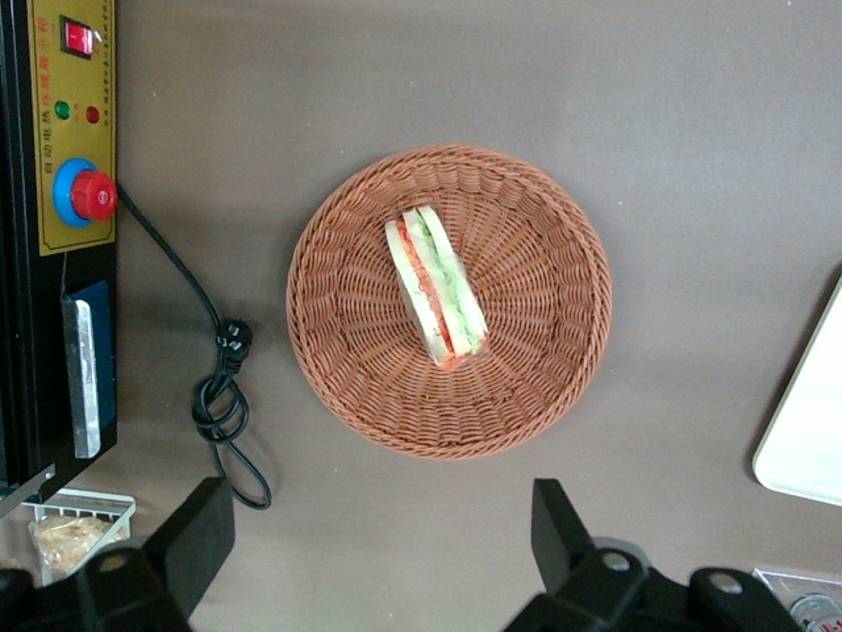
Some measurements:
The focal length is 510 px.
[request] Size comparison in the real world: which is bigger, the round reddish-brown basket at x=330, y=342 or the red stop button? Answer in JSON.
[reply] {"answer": "round reddish-brown basket"}
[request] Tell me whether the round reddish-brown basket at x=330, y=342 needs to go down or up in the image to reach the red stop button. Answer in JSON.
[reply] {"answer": "up"}
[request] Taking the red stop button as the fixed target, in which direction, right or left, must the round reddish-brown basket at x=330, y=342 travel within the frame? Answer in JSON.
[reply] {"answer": "left"}
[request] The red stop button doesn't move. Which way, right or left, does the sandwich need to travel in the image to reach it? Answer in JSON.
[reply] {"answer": "left"}
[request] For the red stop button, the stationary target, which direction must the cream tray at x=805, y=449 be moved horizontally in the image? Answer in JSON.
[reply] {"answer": "left"}
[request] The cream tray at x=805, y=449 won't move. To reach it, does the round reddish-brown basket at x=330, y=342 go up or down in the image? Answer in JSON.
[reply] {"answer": "down"}
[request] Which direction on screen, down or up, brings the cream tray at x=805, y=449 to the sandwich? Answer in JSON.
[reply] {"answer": "up"}
